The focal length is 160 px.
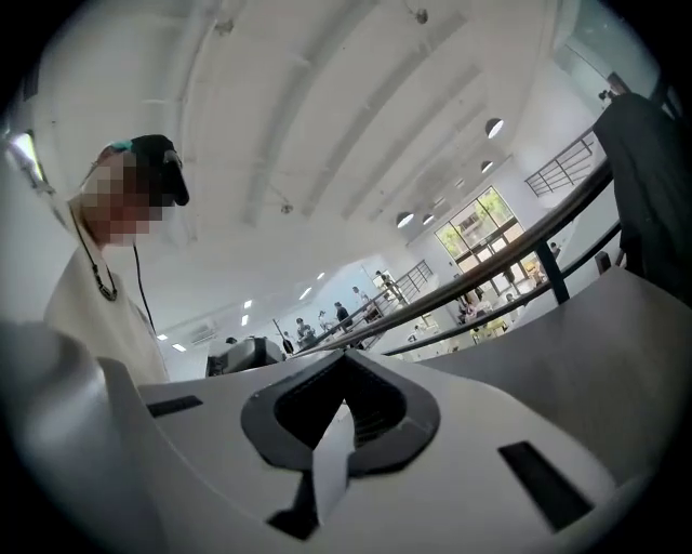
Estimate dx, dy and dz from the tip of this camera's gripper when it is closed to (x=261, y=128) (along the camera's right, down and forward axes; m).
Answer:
(-1.067, -1.863, 1.424)

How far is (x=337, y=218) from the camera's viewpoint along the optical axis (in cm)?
466.6

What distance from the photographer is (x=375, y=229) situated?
6036 mm

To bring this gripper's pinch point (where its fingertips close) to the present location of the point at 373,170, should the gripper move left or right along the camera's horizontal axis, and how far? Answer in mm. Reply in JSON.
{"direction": "right", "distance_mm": 687}

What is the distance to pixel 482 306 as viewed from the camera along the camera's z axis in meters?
5.284

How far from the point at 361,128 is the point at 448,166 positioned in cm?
396.3

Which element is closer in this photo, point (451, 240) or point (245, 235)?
point (245, 235)

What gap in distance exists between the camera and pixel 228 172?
1.735 m

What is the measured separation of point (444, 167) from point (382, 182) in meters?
2.675

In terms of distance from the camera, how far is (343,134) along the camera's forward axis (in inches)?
94.64

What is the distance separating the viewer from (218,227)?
7.808 feet

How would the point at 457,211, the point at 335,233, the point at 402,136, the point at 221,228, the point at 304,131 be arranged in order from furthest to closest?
1. the point at 457,211
2. the point at 335,233
3. the point at 402,136
4. the point at 221,228
5. the point at 304,131

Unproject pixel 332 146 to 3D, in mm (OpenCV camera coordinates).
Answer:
(-242, -2248, 2526)

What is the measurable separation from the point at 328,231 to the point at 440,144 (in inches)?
160.00

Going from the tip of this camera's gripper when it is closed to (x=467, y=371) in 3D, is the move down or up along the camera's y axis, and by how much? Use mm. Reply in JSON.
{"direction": "down", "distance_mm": 305}

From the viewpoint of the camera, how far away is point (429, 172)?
4479 millimetres

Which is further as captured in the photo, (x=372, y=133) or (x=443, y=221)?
(x=443, y=221)

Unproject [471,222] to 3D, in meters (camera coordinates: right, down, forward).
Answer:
(5.458, -2.109, 5.888)

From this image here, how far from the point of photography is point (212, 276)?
2438 mm

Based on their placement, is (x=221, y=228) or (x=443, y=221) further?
(x=443, y=221)

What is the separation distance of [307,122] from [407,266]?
5.933m

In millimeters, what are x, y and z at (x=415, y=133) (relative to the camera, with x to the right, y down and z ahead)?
(1621, -3193, 2953)

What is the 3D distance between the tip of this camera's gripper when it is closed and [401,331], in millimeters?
4684

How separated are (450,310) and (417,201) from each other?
16.448ft

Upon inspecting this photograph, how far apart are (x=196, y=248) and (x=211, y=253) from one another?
0.934 ft

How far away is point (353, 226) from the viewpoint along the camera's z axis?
511.4cm

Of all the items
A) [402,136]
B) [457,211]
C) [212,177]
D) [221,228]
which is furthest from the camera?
[457,211]
